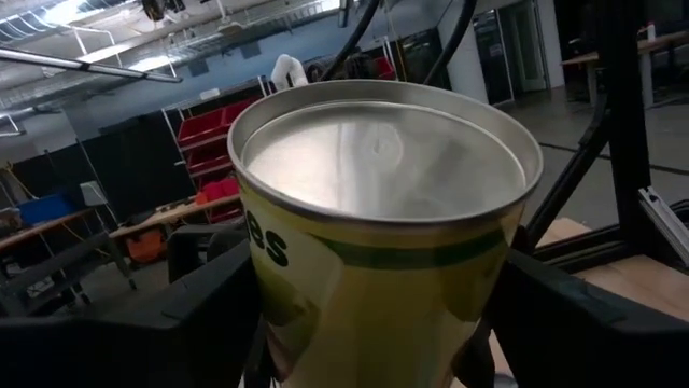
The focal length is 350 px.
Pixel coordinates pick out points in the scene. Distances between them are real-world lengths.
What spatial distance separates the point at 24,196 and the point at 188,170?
2.347 meters

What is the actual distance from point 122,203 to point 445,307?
13.898ft

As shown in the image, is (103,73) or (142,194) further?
(103,73)

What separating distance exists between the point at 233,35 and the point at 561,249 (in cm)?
484.1

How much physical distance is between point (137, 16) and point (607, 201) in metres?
5.136

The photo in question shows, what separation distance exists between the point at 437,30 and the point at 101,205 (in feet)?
15.338

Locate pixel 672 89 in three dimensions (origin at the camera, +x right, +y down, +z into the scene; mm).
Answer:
(3703, -1217, 3928)

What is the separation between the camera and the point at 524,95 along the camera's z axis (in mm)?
5527

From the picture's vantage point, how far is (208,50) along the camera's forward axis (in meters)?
4.494

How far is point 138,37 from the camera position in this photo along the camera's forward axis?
4.126 meters

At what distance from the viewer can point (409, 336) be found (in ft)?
0.244

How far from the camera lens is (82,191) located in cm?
335.8

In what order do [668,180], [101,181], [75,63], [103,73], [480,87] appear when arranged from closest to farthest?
1. [668,180]
2. [101,181]
3. [75,63]
4. [103,73]
5. [480,87]

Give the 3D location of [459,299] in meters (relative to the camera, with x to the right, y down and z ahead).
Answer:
(0.024, 0.021, 0.073)

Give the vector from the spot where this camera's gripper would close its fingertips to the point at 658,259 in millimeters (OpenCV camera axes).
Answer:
(450, 72, 400)

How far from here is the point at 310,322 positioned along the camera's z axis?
2.99 inches

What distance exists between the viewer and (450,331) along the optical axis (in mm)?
79

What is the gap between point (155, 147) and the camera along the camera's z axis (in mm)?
3666

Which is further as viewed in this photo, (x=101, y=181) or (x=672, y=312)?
(x=101, y=181)

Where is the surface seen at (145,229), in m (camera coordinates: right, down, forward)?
(-1.705, 0.270, 2.942)

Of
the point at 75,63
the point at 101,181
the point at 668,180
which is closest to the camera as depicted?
the point at 668,180

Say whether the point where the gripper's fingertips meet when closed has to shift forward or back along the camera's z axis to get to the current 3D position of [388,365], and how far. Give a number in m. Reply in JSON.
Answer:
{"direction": "back", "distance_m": 0.031}

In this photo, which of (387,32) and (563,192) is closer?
(563,192)

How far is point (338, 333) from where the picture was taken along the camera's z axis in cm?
7.5

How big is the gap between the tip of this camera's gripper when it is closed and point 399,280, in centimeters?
4.4

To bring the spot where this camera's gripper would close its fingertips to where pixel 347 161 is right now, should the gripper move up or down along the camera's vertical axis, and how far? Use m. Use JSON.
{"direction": "up", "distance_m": 0.028}

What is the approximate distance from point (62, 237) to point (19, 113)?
2203mm
